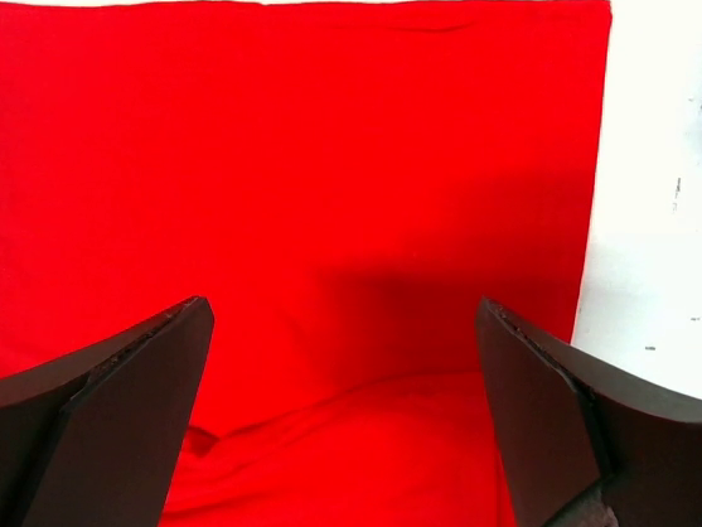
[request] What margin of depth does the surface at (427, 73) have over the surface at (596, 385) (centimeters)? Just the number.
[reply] 13.3
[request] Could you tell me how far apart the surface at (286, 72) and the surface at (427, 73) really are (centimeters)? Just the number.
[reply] 6.6
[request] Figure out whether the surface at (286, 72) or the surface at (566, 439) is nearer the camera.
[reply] surface at (566, 439)
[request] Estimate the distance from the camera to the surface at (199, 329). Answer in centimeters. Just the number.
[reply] 14.3
